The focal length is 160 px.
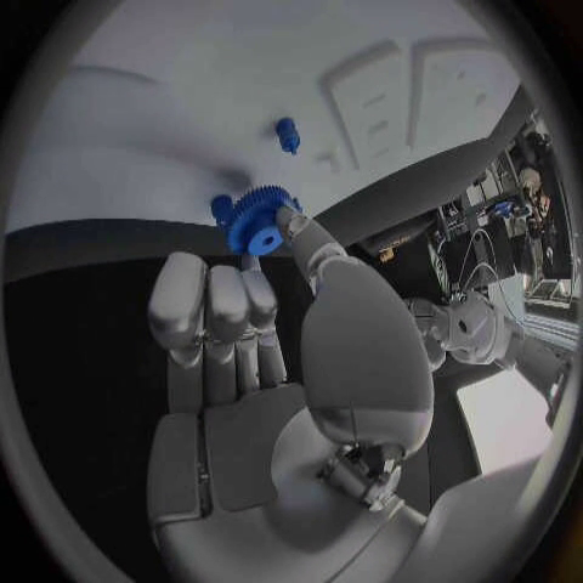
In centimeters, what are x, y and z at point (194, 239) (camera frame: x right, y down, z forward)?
(-12.9, -5.8, 20.4)

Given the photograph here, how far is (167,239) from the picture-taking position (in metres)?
0.172

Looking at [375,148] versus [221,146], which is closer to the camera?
[221,146]

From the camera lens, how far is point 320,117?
89mm

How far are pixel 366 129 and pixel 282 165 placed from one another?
0.249 feet

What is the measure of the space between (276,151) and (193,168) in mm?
64

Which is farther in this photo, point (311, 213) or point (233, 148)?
point (311, 213)

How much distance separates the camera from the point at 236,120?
0.076 m

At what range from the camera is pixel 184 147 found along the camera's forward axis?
7.7 centimetres

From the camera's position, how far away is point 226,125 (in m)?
0.077

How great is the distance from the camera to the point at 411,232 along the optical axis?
3.429ft

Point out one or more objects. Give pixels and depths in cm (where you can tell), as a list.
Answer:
- small blue gear (258,221)
- blue peg (287,135): 8.6 cm

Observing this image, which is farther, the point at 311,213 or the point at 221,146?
the point at 311,213

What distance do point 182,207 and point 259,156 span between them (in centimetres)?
8.1

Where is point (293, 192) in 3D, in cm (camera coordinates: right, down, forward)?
(0.7, -9.0, 17.3)

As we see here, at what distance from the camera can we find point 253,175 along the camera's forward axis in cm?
12.8

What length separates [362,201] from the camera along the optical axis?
26.2cm

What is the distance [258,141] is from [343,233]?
0.388 metres
